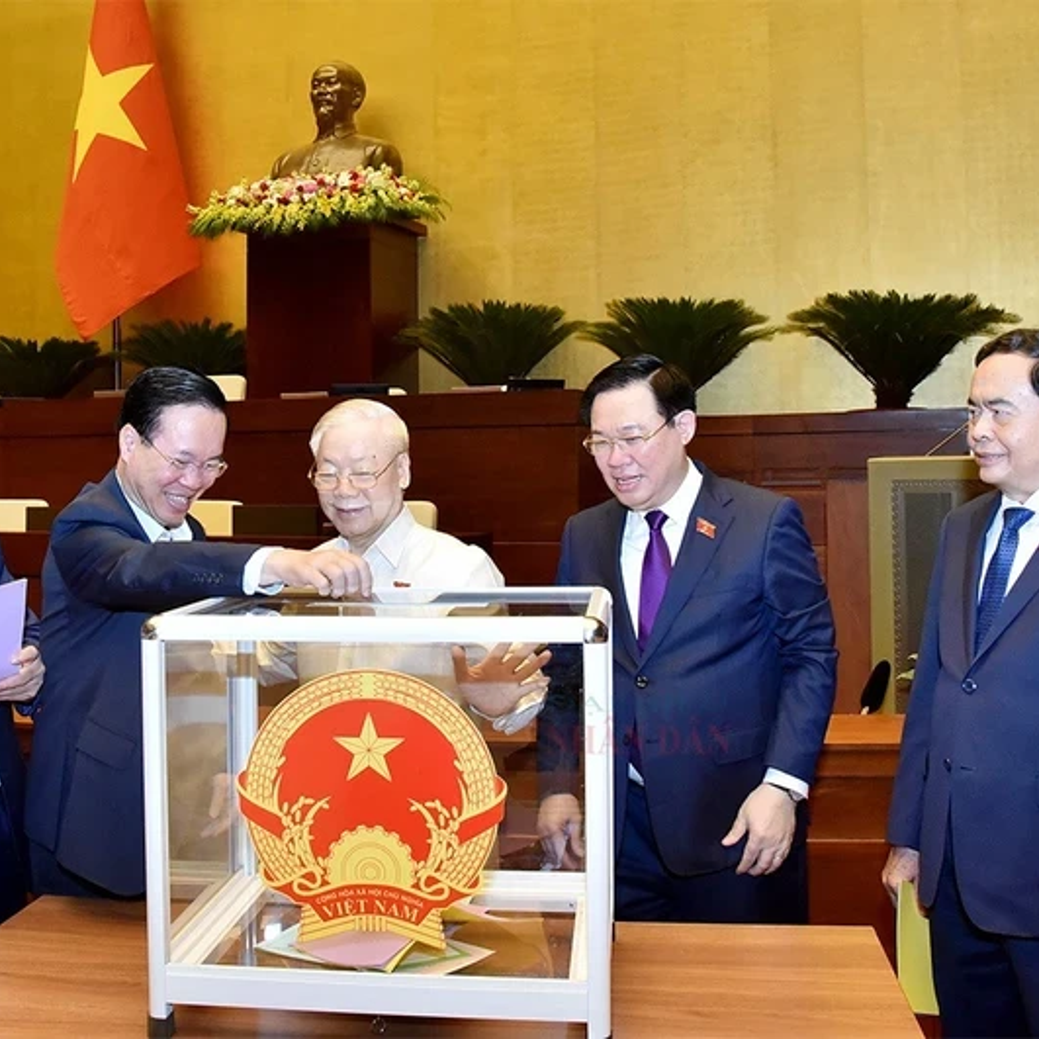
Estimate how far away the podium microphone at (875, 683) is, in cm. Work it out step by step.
Opposite edges: (885, 659), (866, 715)
Physical span across the view ~ 13.7 cm
Apparent span = sqrt((885 - 866)**2 + (715 - 659)**2) = 59 px
Focal length ~ 1290 px
Distance from the camera = focal length * physical span / apparent span = 1290 * 13.7 / 59 = 299.5 cm
